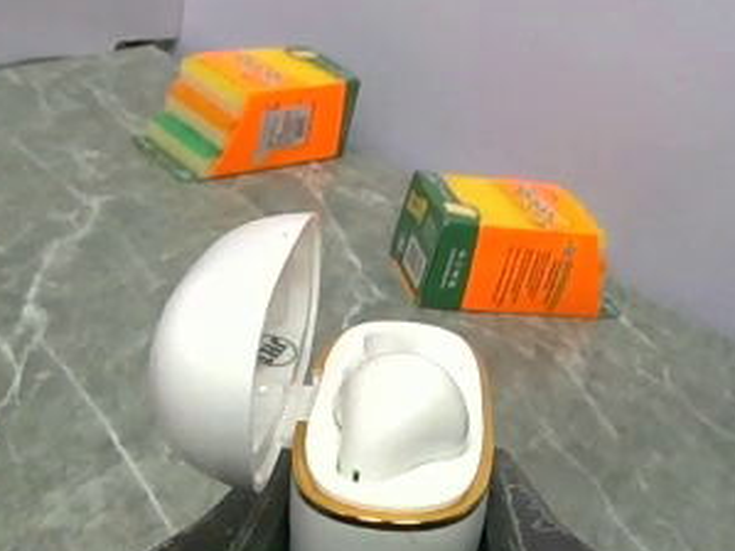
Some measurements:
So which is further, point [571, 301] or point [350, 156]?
point [350, 156]
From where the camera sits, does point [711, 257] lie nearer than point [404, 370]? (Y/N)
N
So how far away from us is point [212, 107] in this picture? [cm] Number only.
72.3
